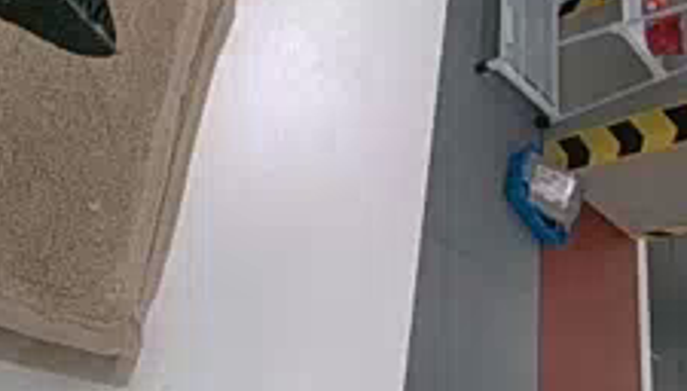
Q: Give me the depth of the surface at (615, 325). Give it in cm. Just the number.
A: 255.8
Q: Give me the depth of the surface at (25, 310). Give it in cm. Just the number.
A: 24.8
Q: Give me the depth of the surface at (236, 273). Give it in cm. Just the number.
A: 34.8
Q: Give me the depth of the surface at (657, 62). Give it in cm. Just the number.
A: 201.4
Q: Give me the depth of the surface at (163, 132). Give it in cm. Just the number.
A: 31.7
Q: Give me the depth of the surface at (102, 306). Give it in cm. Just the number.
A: 27.6
